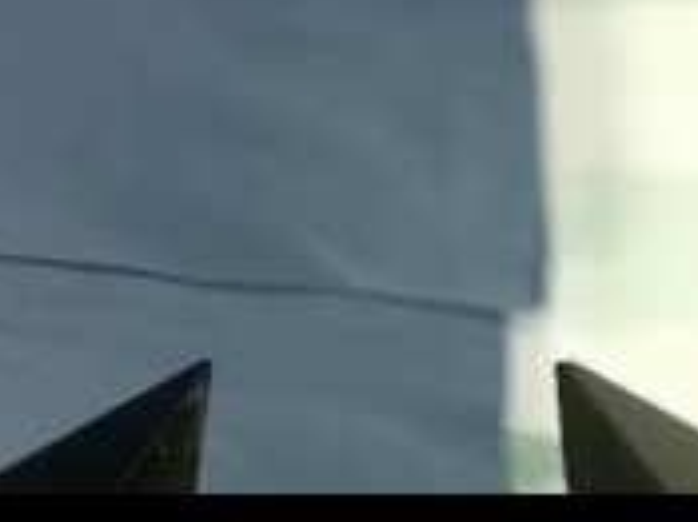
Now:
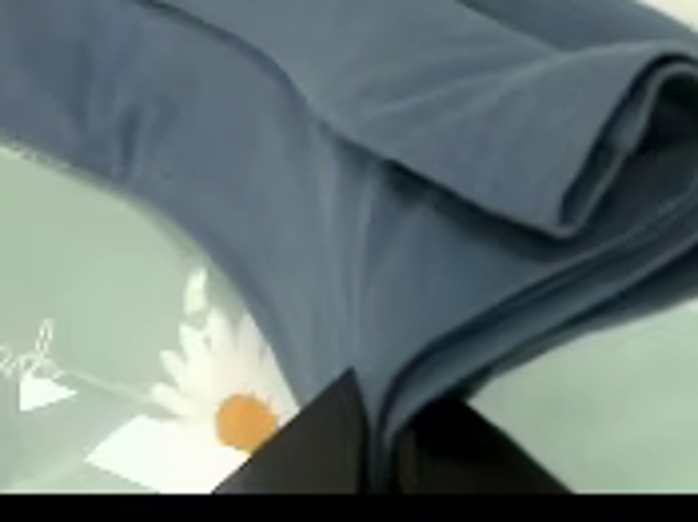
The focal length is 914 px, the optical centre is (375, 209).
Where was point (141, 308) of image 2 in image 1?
out of view
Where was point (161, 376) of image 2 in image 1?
out of view
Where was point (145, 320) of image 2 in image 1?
out of view
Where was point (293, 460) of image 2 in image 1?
on the gripper
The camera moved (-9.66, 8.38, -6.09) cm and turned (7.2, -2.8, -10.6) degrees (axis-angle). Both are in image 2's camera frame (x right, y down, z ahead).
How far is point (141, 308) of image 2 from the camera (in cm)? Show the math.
Same point in image 1: out of view, so can't triangulate
Depth by eye ≈ 46.4 cm
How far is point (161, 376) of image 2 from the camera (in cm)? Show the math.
Same point in image 1: out of view, so can't triangulate
Depth by eye ≈ 46.6 cm
